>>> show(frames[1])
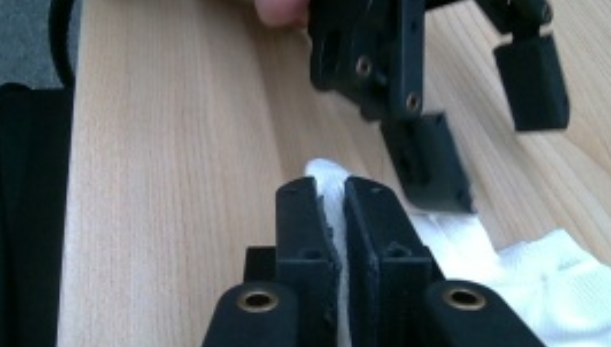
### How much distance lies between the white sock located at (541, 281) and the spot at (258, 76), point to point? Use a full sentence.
The distance separating the white sock located at (541, 281) and the spot at (258, 76) is roughly 0.147 meters.

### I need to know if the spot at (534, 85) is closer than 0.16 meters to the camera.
No

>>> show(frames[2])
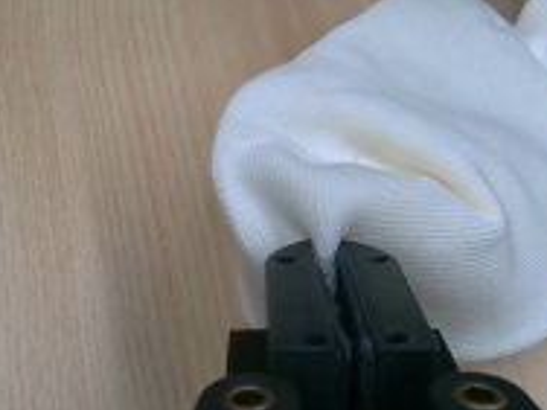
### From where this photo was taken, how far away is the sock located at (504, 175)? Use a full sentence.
The camera is separated from the sock located at (504, 175) by 0.114 meters.

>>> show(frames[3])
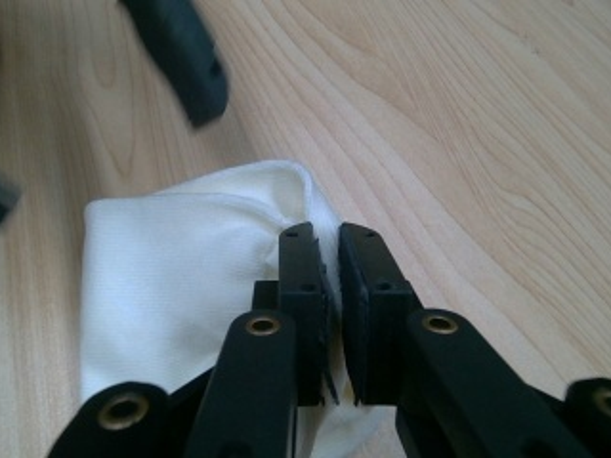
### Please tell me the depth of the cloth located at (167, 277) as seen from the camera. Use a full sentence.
The camera is separated from the cloth located at (167, 277) by 0.088 meters.

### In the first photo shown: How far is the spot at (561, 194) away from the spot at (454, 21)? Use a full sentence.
The Euclidean distance from the spot at (561, 194) to the spot at (454, 21) measures 0.123 meters.

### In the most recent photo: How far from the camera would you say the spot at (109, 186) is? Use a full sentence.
In camera coordinates, the spot at (109, 186) has a depth of 0.151 meters.

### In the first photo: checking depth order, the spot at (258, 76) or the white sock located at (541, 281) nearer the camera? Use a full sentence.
Between the spot at (258, 76) and the white sock located at (541, 281), the one closer to the camera is the white sock located at (541, 281).

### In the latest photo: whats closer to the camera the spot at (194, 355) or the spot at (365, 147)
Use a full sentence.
The spot at (194, 355) and the spot at (365, 147) differ in depth, and the closer of them is the spot at (194, 355).

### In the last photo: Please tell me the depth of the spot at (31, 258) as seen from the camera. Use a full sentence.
Along the camera's viewing axis, the spot at (31, 258) is 0.133 meters out.

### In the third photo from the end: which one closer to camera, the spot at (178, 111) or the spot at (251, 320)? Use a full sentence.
Measured from the camera, the closer of the spot at (178, 111) and the spot at (251, 320) is the spot at (251, 320).

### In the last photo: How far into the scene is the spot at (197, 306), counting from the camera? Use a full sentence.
The distance between the lens and the spot at (197, 306) is 0.086 meters.

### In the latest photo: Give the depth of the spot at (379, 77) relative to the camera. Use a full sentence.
The camera's distance to the spot at (379, 77) comes out to 0.207 meters.

